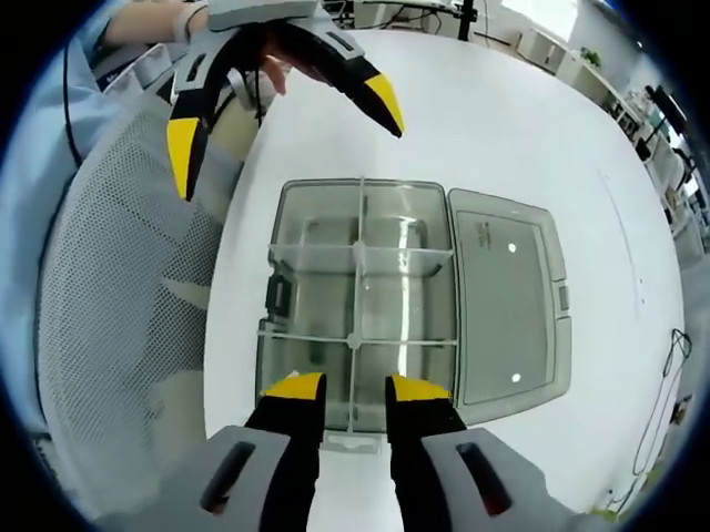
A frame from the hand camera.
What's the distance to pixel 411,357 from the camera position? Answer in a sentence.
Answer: The z-distance from the camera to pixel 411,357 is 0.161 meters.
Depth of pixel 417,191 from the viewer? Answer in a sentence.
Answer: The camera is separated from pixel 417,191 by 0.154 meters.
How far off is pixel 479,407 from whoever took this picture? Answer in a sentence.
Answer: Measured from the camera, pixel 479,407 is 0.119 meters away.
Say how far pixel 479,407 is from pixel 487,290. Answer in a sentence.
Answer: The vector from pixel 479,407 to pixel 487,290 has a length of 0.081 meters.
